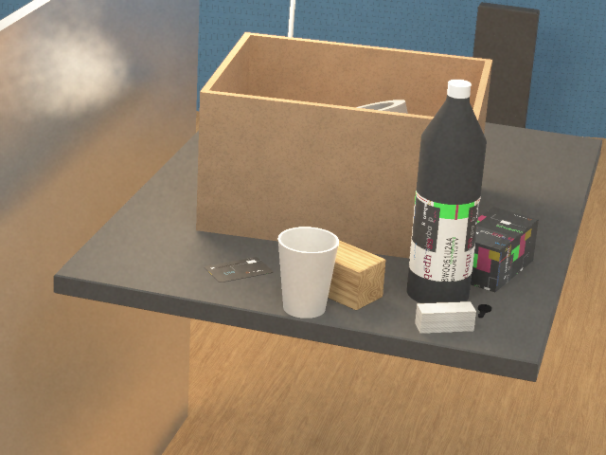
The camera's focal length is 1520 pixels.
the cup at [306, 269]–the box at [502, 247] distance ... 1 foot
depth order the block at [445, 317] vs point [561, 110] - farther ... point [561, 110]
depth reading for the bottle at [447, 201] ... 7 feet
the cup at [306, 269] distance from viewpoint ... 7 feet
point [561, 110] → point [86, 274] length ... 10 feet
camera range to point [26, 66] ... 7 feet
